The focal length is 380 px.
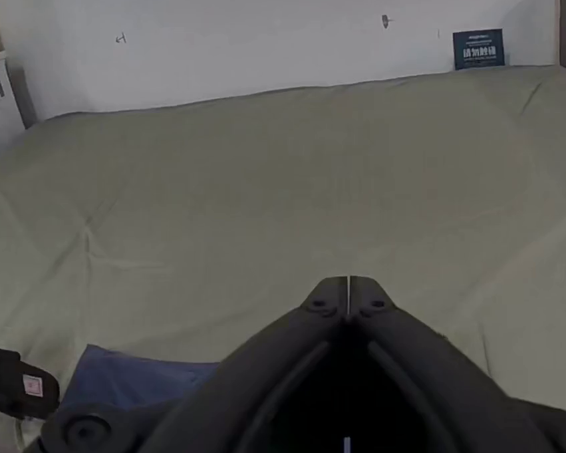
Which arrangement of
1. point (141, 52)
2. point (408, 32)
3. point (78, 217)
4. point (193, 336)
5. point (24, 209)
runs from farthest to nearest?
1. point (141, 52)
2. point (408, 32)
3. point (24, 209)
4. point (78, 217)
5. point (193, 336)

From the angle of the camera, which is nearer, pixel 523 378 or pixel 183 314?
pixel 523 378

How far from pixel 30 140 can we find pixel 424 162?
52.72 inches

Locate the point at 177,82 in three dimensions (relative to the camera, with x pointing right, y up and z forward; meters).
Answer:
(-0.407, 0.508, 1.312)

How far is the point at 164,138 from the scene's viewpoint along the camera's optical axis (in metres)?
0.996

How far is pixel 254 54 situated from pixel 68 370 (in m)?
1.100

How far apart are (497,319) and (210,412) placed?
383 mm

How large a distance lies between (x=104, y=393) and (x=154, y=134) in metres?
0.803

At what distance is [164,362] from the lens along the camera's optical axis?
16.34 inches

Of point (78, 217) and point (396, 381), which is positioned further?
point (78, 217)

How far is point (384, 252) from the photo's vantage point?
0.483 m

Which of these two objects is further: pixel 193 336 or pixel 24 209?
pixel 24 209

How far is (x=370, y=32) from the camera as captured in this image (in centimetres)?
107.4

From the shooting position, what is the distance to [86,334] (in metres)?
0.462

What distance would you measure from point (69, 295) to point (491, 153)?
2.404 ft

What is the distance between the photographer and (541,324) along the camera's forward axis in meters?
0.333

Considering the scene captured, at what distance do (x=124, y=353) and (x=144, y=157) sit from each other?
0.582 m

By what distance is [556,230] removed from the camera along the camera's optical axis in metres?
0.413

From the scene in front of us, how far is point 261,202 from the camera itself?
63.8cm

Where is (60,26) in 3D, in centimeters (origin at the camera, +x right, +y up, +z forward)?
(-96.8, 73.3, 126.3)

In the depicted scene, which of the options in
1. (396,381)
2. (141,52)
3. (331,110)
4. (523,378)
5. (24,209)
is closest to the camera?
(396,381)

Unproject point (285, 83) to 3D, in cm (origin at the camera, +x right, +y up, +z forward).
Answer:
(0.1, 48.6, 123.5)

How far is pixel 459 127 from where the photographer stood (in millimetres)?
703
